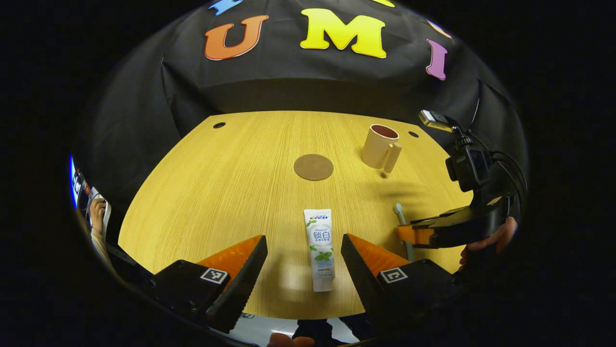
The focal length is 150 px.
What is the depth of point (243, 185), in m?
0.294
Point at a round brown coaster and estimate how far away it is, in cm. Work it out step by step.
Position in the image: (313, 166)
Opposite edges: (294, 167), (333, 167)
Size in pixels = 333 - 294 = 39 px
True size ≈ 8.8 cm
Distance from the camera = focal length · true size / size in pixels = 150 · 8.8 / 39 = 33.8 cm
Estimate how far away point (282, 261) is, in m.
0.193
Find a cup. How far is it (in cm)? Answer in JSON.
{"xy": [381, 148], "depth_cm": 30.9}
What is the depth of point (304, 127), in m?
0.485
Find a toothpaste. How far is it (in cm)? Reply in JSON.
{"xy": [317, 217], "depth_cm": 23.5}
